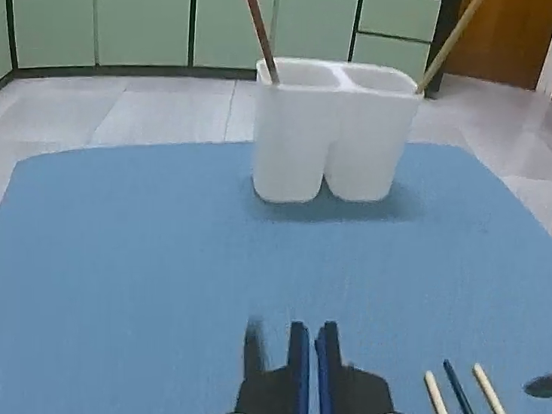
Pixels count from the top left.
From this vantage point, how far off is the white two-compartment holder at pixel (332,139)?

about 422 millimetres

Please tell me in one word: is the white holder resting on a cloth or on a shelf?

Cloth

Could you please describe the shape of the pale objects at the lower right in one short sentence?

They are long, thin and straight, like sticks.

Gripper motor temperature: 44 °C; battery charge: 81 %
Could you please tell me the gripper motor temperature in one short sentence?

The gripper motor temperature is 44 °C.

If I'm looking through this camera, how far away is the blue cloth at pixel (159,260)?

about 362 millimetres

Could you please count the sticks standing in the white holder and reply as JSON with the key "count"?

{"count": 2}

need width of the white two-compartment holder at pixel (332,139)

about 145 millimetres

